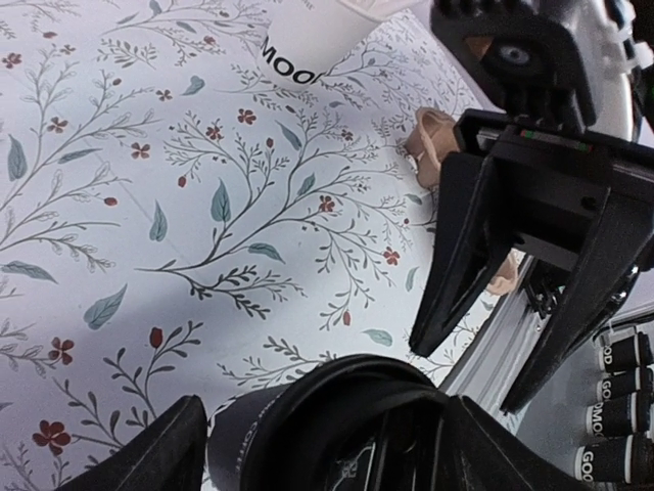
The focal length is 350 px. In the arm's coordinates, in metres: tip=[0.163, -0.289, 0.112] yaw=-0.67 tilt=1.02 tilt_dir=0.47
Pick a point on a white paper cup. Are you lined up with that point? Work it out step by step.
White paper cup: pixel (312, 33)
Where the gripper would land if lowered straight down: (325, 416)
Offset right in the picture ≈ 0.015 m (measured parallel to the ground, though from here the point appears left of the landing spot)
Offset up in the picture ≈ 0.254 m
Picture right, in the arm's axes = (cos(yaw), sin(yaw)) = (cos(-0.67), sin(-0.67)) = (0.784, -0.621)
Picture up, in the arm's axes = (-sin(yaw), cos(yaw)) = (0.621, 0.784)
Move = offset right × picture right + offset up × picture up = 0.015 × (0.784, -0.621) + 0.254 × (0.621, 0.784) = (0.169, 0.190) m
Target = tip + move = (0.163, -0.289) + (0.169, 0.190) = (0.332, -0.099) m
Distance to move = √(0.169² + 0.190²) = 0.254 m
Lined up (within 0.02 m)? 0.254 ≥ 0.02, so no
